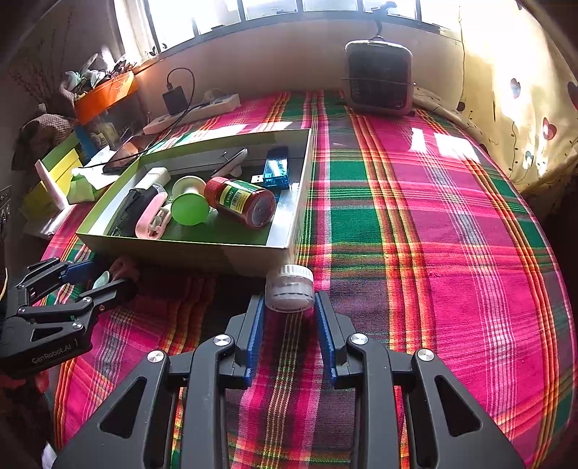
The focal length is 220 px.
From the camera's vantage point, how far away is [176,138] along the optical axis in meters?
0.359

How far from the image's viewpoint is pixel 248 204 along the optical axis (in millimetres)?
147

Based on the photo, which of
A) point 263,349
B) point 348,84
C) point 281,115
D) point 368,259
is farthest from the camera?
point 281,115

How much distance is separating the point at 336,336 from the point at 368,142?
24.3 cm

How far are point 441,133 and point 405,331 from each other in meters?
0.323

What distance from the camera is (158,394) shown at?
0.158 ft

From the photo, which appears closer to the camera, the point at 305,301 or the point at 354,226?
the point at 305,301

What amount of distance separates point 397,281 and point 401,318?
0.025 meters

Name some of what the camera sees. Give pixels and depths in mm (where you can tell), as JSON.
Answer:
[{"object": "small clear jar", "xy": [290, 288]}, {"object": "green box", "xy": [188, 249], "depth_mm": 128}, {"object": "bright checked cloth", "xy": [434, 235], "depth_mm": 145}]

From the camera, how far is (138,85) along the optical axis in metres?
0.447

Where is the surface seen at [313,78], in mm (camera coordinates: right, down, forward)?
(61, -395, 427)

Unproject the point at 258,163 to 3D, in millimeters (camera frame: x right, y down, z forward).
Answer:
(-32, -86, 229)

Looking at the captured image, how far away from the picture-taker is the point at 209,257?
0.131 metres

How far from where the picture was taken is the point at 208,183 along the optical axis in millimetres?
171

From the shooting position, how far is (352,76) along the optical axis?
0.271 meters

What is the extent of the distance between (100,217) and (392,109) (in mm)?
447

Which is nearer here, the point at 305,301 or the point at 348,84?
the point at 305,301

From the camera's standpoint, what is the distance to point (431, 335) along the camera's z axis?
102 mm
